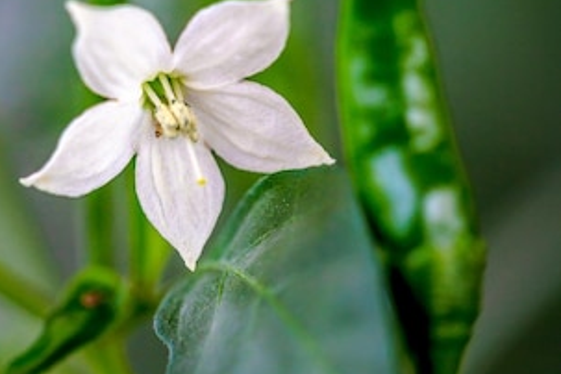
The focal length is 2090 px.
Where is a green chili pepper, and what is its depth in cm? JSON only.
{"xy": [411, 174], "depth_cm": 17.1}
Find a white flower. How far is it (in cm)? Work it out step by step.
Pixel: (180, 112)
Endpoints: (28, 186), (287, 34)
Size in the image = √((287 − 28)² + (186 − 34)²) = 300 px
Actual size ≈ 2.4 cm
Depth = focal length × actual size / size in the image = 2090 × 2.4 / 300 = 16.7 cm
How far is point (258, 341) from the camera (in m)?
0.14
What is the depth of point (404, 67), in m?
0.17
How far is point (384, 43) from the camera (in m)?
0.17
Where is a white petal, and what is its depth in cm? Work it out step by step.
Pixel: (180, 191)
Endpoints: (152, 124), (195, 265)
Size in the image = √((195 − 152)² + (265 − 124)²) = 147 px
Actual size ≈ 1.2 cm
Depth = focal length × actual size / size in the image = 2090 × 1.2 / 147 = 17.1 cm
